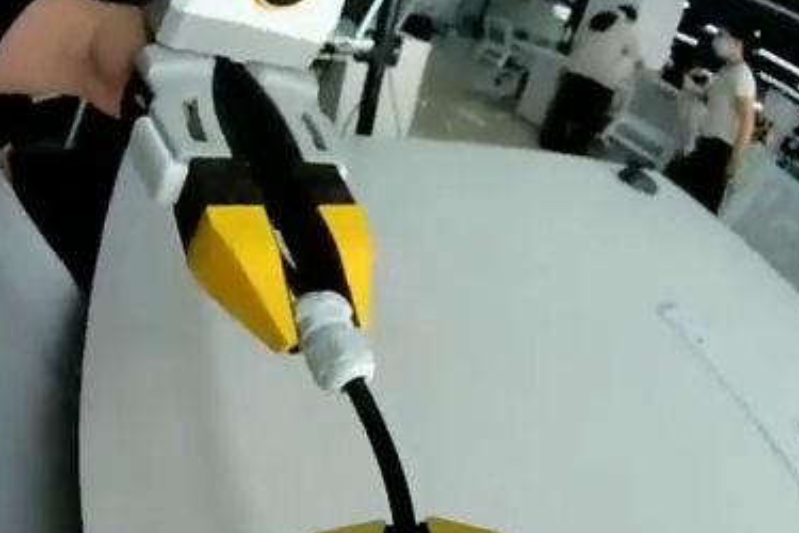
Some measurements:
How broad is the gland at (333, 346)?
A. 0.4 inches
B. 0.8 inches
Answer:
B. 0.8 inches
